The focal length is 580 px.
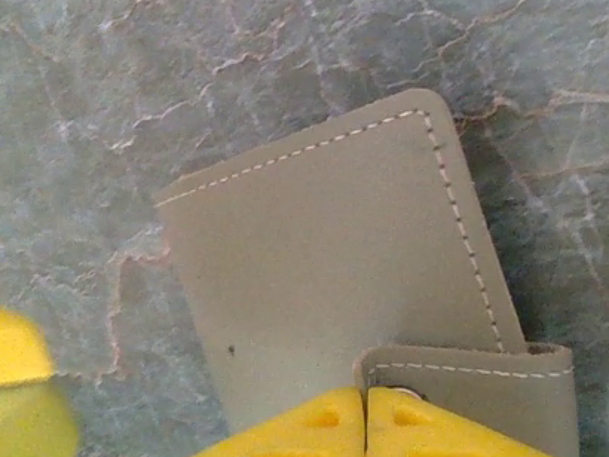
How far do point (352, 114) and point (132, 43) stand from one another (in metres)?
0.078

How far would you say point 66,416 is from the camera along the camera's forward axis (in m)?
0.101

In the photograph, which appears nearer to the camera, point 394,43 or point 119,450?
point 394,43

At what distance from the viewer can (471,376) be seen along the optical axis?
9.1cm

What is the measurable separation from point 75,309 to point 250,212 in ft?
0.373

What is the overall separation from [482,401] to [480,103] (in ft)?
0.163

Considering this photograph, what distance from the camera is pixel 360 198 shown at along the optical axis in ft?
0.325

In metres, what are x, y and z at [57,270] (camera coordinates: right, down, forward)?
(-0.082, 0.014, 0.204)

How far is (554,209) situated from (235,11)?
7.8 cm

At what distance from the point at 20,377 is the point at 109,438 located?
108 mm

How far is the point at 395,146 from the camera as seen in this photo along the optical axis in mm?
93

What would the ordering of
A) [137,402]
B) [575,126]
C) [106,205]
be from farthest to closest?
[137,402] > [106,205] > [575,126]

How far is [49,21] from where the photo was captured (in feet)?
0.551

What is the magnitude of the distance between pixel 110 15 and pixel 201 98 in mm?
36

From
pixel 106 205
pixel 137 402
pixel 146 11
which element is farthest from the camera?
pixel 137 402

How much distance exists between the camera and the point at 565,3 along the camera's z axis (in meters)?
0.084

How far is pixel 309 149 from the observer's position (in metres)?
0.103

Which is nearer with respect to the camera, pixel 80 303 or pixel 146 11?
pixel 146 11

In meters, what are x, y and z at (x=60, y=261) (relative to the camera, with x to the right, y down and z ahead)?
(-0.080, 0.011, 0.201)

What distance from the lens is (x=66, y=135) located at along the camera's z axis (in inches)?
7.03

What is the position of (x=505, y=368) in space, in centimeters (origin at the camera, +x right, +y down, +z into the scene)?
(3.1, 2.2, 8.9)

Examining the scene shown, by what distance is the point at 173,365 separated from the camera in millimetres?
177

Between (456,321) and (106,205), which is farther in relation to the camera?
(106,205)
